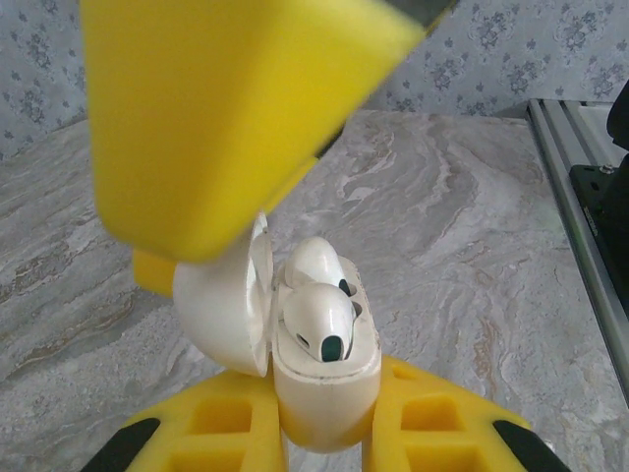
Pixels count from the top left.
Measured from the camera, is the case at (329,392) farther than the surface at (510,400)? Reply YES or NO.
NO

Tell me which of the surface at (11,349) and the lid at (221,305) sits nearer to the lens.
The lid at (221,305)

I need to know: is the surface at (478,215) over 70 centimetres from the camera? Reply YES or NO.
NO

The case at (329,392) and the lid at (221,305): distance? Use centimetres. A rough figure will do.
2 centimetres

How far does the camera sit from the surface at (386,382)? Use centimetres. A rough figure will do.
7 centimetres

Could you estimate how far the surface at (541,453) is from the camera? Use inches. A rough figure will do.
2 inches

